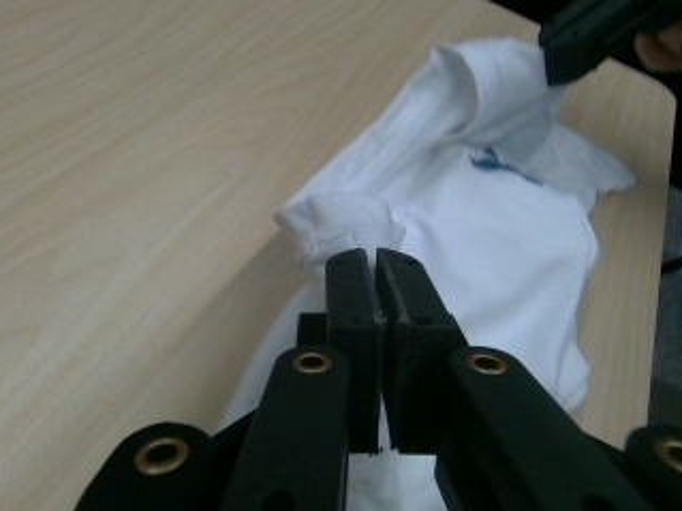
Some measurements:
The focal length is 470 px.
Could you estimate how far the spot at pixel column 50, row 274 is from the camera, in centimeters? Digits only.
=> 18.8
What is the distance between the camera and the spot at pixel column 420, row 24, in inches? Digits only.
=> 15.1
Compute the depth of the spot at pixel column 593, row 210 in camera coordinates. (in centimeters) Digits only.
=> 29.1
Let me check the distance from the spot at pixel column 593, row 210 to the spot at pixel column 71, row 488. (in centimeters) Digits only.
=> 30.2
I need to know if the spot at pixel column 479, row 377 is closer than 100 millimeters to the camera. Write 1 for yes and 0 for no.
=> 1
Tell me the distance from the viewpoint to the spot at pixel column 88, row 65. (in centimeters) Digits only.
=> 26.6
